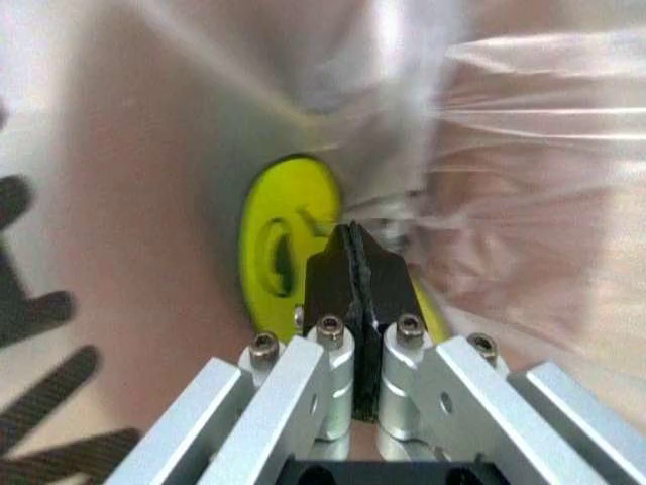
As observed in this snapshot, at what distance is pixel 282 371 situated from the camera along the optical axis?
7.0cm

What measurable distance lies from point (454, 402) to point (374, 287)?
40mm

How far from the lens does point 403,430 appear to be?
95 millimetres

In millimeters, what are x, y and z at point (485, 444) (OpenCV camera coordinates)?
(31, 28, 61)

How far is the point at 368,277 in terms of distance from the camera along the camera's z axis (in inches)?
4.27

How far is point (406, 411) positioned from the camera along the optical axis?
91 mm

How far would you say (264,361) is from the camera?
0.09 metres

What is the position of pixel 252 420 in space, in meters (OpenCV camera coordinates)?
(-0.012, 0.024, 0.060)

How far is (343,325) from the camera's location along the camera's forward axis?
0.09 metres

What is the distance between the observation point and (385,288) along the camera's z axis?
0.11m

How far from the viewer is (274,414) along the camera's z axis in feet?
0.20
